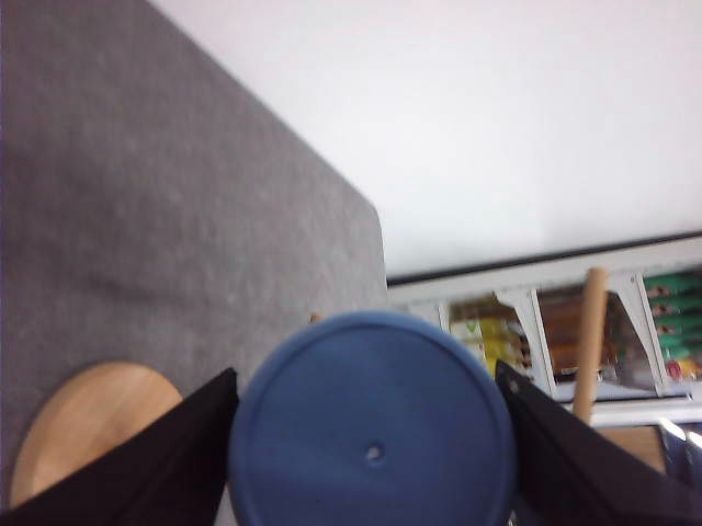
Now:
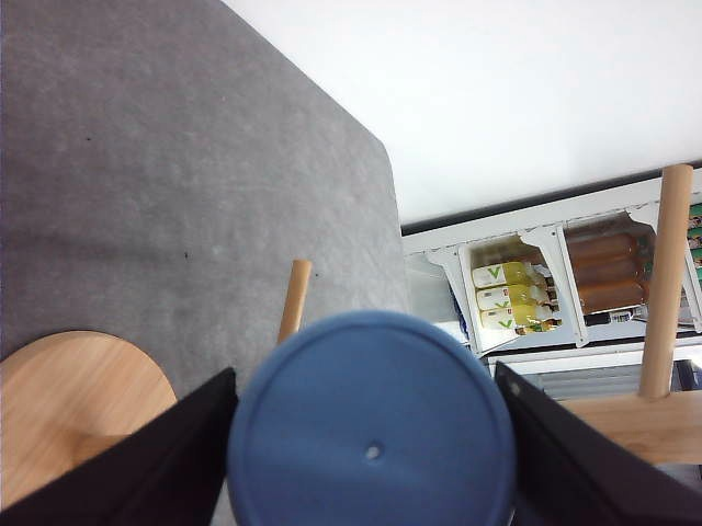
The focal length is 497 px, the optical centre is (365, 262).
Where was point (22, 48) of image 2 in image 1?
[98, 132]
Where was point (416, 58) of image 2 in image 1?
[408, 139]
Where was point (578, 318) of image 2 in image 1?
[549, 377]
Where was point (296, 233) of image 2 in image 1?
[296, 285]
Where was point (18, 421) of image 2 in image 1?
[76, 432]
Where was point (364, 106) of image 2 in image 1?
[360, 174]
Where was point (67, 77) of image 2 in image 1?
[129, 154]
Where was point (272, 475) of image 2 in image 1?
moved
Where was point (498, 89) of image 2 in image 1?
[479, 167]
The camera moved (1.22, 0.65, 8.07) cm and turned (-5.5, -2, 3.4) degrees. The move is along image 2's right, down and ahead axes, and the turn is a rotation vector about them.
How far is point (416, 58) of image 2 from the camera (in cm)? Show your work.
Match in image 1: (408, 139)
Lens distortion: small
Without the rotation = (408, 139) rotated by (5.5, 2, -3.4) degrees = (418, 83)
Parallax in y = 83 − 58 = 25 px
Pixels from centre = 83 − 262 = -179 px
Depth = (focal length × move down − pixels from centre × move ahead) ÷ parallax = (497 × 0.65 − (-179) × 8.07) ÷ 25 = (323.05 − (-1444.53)) ÷ 25 = 1767.58 ÷ 25 = 70.7 cm
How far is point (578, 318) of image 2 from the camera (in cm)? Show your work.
Match in image 1: (549, 377)
Lens distortion: small
Without the rotation = (549, 377) rotated by (5.5, 2, -3.4) degrees = (571, 317)
Parallax in x = 571 − 578 = -7 px, too small to triangulate
Depth by eye ≈ 143.9 cm
